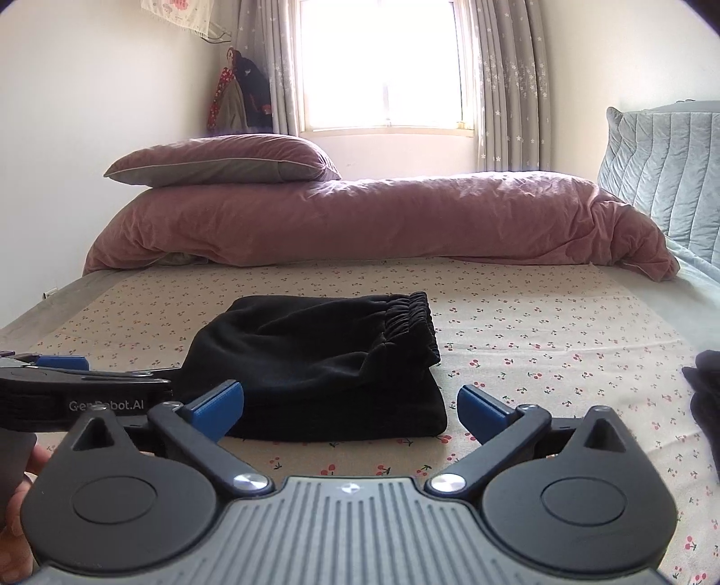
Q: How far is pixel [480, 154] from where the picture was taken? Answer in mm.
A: It's roughly 2095 mm from the lens.
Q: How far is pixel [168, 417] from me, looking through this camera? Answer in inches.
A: About 3.1 in.
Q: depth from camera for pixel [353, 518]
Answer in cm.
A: Depth: 4.9 cm.
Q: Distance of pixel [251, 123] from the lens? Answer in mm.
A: Roughly 2087 mm.
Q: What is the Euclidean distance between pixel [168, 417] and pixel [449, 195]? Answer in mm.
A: I get 721 mm.
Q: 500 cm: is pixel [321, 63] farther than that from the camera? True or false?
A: False
